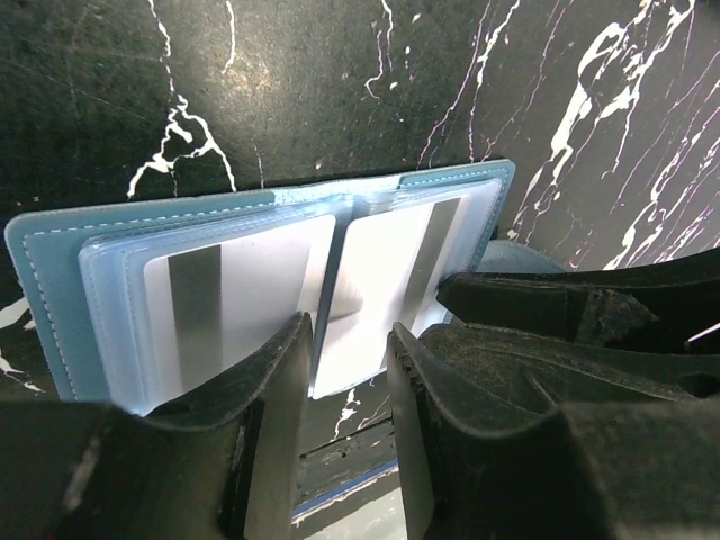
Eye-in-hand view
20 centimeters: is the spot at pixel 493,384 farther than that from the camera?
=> No
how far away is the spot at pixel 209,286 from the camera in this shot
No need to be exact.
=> About 12 centimeters
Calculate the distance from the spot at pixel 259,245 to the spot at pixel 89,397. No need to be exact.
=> About 6 centimeters
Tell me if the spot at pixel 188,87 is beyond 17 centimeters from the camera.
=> No
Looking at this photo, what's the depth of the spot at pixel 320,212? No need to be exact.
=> About 13 centimeters
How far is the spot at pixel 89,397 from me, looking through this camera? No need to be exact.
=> About 12 centimeters
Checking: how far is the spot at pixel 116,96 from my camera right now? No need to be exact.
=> About 9 centimeters
